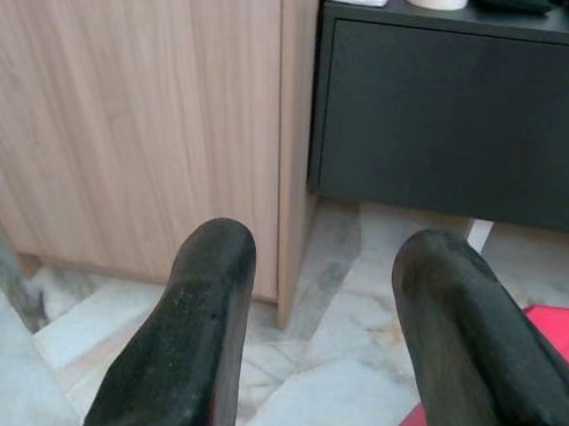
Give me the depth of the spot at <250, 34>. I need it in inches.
21.6 inches.
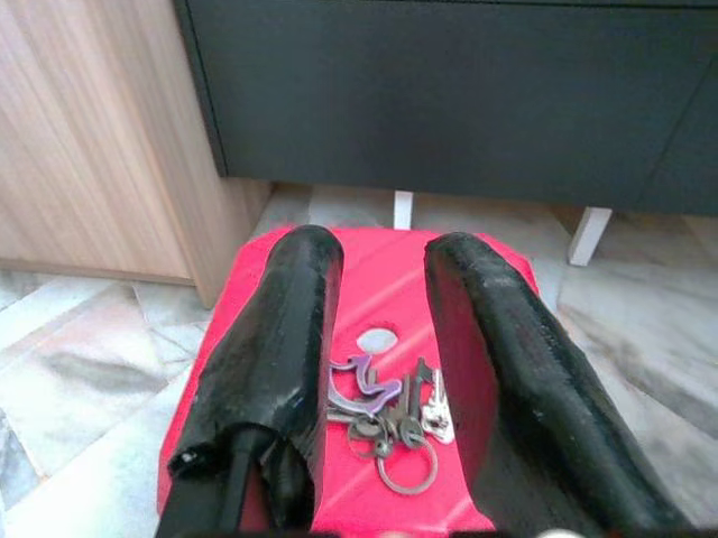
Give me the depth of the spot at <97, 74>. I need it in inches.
23.6 inches.
